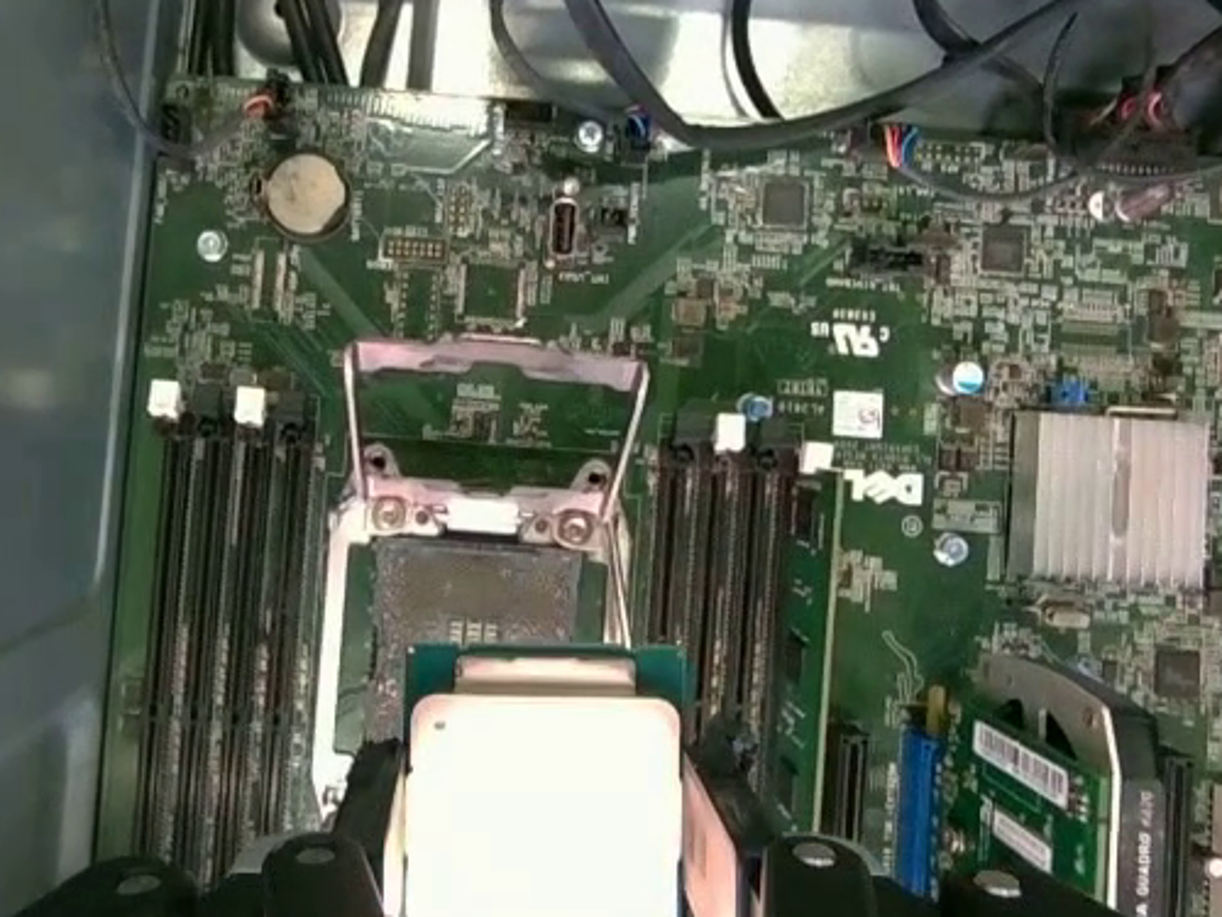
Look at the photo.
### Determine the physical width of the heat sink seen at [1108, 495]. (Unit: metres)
0.047 m

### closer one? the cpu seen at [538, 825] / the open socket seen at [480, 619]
the cpu

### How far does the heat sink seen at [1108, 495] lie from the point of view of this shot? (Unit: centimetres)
23.6 cm

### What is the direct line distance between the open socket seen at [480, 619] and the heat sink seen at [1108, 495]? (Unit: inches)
6.2 in

